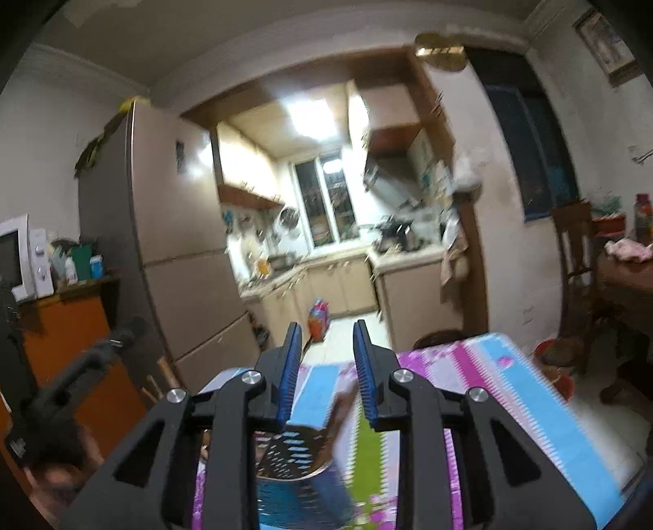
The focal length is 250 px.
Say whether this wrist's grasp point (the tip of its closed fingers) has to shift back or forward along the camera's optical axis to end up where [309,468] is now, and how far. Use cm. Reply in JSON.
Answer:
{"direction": "forward", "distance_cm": 3.2}

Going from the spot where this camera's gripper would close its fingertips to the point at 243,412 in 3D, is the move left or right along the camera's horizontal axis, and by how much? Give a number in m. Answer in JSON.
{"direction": "left", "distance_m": 0.026}

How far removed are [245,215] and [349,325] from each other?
180.4 cm

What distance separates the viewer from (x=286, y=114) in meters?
2.13

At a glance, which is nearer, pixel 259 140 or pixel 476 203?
pixel 476 203

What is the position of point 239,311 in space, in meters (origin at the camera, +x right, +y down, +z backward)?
(-0.449, 0.212, -1.205)

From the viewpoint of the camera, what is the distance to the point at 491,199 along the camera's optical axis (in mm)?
1136

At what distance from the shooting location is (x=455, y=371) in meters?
0.43

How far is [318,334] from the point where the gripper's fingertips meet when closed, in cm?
255.8

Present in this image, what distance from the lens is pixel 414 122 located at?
1.38 meters

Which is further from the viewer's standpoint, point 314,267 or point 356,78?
point 314,267

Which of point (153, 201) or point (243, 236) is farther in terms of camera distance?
point (243, 236)

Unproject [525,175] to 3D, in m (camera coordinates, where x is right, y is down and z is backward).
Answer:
(1.249, -0.596, -1.136)

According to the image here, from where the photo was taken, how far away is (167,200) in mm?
824

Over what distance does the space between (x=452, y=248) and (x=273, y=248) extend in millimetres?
2594

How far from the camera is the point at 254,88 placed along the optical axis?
1.21 m

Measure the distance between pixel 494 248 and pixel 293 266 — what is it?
7.431 feet

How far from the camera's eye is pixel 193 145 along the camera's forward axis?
39.33 inches

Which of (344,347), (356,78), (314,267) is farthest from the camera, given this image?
(314,267)

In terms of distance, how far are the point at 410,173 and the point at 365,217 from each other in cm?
139.9

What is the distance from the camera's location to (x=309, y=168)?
3.43 m

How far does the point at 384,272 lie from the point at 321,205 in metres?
2.22

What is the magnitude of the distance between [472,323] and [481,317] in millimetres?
134

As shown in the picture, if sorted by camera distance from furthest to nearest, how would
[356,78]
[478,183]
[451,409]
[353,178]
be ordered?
[353,178], [356,78], [478,183], [451,409]

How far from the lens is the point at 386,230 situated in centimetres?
211.6

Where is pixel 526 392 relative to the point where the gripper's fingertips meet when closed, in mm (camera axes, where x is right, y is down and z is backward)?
(331, 170, -152)

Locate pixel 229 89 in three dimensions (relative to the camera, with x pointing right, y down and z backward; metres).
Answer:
(-0.633, -1.154, -1.196)
